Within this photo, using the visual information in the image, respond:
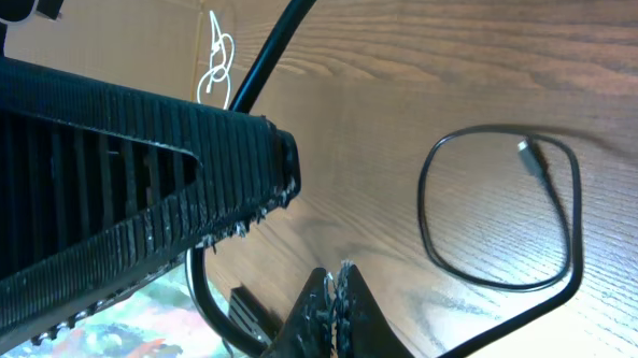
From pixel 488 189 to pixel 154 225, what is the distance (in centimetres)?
28.7

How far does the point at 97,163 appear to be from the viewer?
0.069 m

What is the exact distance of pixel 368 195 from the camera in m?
0.401

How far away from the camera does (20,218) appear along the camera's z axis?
69 mm

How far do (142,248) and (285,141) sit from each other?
33 mm

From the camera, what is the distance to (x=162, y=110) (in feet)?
0.217

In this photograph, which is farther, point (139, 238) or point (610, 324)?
point (610, 324)

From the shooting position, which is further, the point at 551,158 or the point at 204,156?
the point at 551,158

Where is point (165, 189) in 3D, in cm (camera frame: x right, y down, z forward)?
(-3.0, 0.2, 6.8)

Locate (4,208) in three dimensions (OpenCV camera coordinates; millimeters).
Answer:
(-61, 6, 69)

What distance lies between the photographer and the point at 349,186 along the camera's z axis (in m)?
0.425

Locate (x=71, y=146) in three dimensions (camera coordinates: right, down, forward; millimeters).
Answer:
(-49, -6, 69)

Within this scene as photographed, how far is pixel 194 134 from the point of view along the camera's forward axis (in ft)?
0.216

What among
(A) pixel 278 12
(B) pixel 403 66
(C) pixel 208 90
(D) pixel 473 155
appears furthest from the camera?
(C) pixel 208 90

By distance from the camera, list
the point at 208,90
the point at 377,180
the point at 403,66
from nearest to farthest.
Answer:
the point at 403,66 < the point at 377,180 < the point at 208,90

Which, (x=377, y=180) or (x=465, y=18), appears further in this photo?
(x=377, y=180)

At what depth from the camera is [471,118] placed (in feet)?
0.997

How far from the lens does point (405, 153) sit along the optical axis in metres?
0.359

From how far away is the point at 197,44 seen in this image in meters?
0.826

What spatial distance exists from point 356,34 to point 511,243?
11.21 inches

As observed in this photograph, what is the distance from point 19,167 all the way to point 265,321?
0.535m

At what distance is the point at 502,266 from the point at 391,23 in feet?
0.875

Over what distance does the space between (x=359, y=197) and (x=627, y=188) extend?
0.244m
